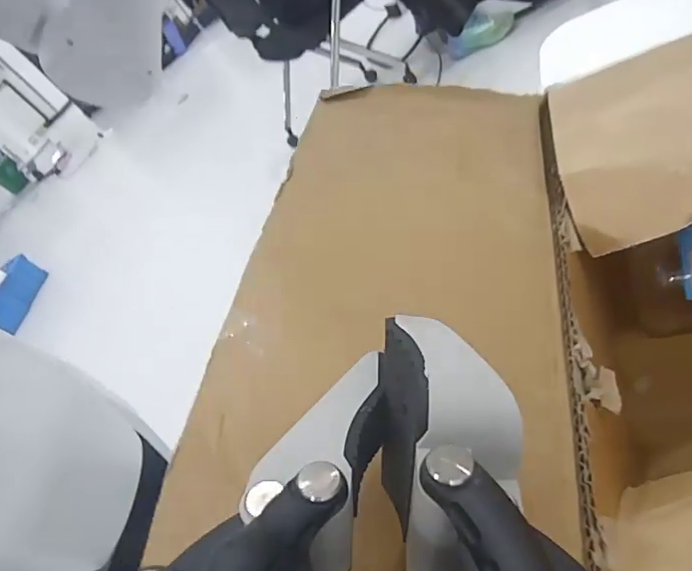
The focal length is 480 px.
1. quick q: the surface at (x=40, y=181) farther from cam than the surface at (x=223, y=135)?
Yes
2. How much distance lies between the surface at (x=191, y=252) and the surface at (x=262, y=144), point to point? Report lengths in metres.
Roughly 0.68m
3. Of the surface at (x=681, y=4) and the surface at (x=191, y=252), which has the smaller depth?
The surface at (x=681, y=4)
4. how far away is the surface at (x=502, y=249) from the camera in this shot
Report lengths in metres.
Roughly 0.18m
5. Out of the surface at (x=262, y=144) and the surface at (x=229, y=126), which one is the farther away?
The surface at (x=229, y=126)
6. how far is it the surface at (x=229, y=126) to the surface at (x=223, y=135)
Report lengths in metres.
Roughly 0.08m
